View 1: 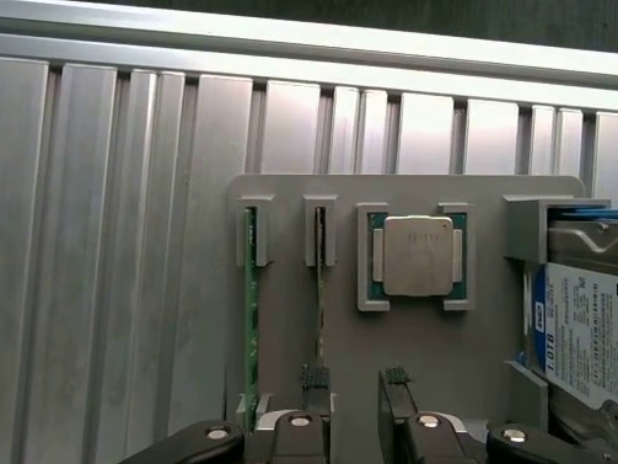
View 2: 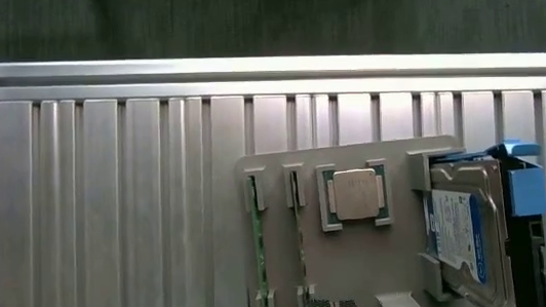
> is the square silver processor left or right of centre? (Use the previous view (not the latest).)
right
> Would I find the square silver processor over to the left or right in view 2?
right
